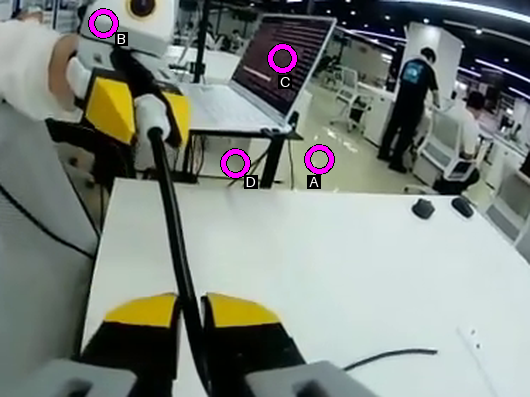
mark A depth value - 3.15m
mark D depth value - 2.24m
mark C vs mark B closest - mark B
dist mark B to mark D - 2.07m
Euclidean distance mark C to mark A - 2.59m
